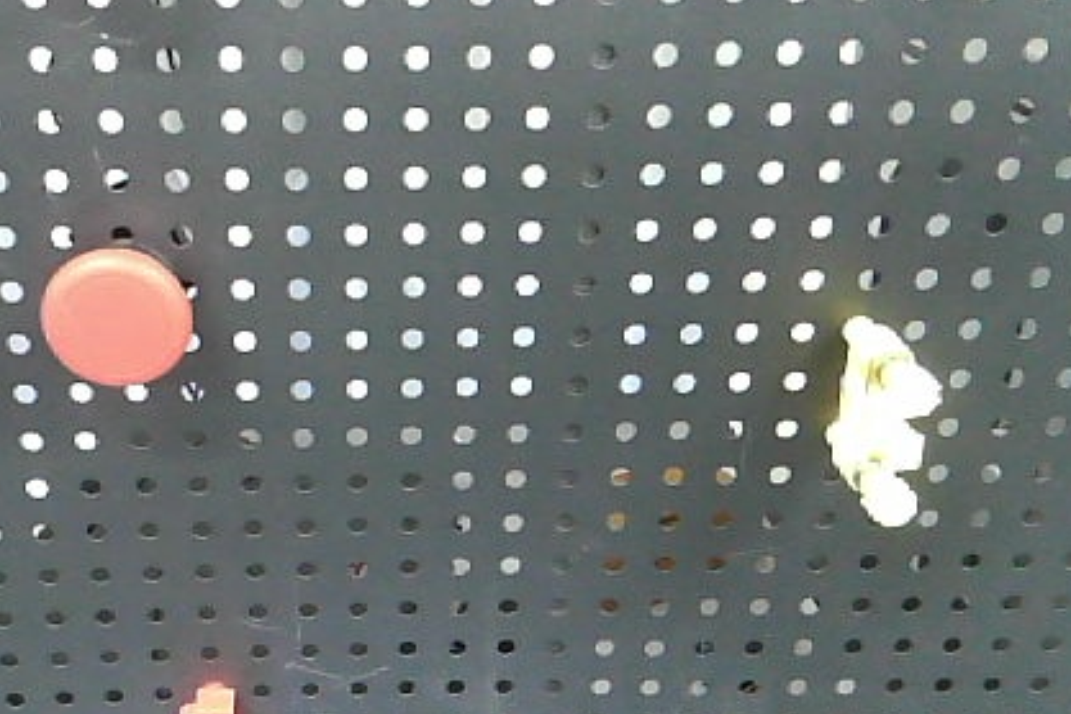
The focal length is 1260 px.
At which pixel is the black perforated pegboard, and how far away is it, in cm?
(486, 396), 36.6 cm
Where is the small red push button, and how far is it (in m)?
(114, 317), 0.326 m
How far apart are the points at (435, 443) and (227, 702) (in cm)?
11.3
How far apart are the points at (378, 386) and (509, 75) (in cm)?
9.5
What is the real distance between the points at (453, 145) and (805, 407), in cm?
13.2
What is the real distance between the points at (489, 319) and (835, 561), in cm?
14.0
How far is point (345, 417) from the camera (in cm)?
36.8
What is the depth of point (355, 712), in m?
0.42
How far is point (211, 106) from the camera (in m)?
0.33
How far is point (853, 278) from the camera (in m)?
0.35
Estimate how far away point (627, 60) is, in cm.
32.4
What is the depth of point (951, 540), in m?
0.39
